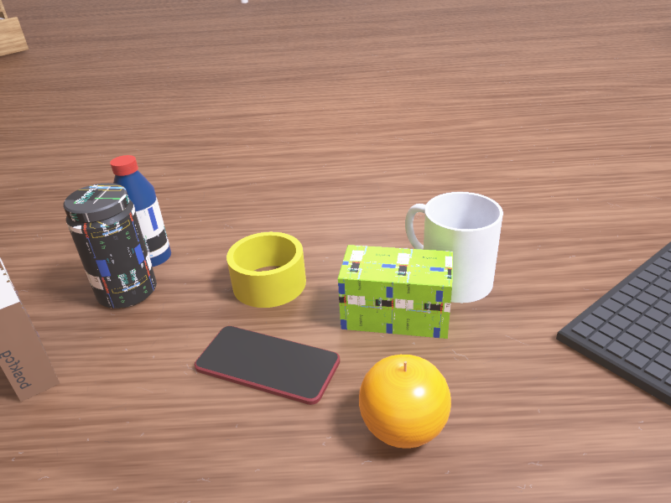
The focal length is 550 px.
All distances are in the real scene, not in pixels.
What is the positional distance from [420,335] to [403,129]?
0.577 m

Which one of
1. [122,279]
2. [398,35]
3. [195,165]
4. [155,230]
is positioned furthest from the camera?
[398,35]

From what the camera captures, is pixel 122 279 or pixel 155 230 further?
pixel 155 230

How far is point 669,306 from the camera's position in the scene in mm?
594

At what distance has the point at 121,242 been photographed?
61.7 cm

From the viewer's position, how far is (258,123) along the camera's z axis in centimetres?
113.6

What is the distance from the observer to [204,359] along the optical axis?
1.896ft

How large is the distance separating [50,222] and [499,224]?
66.3cm

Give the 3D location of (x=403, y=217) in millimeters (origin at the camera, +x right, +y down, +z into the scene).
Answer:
(100, -50, 804)

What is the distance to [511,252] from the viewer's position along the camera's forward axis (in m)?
0.718

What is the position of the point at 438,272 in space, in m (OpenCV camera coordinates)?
(0.107, 0.021, 0.573)

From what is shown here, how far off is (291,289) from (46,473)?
0.994ft

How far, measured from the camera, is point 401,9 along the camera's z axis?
1.956m

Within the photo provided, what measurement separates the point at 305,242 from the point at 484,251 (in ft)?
0.849

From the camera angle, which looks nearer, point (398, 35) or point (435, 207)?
point (435, 207)

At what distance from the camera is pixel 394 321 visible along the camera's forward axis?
1.949 feet

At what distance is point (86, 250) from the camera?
613 mm
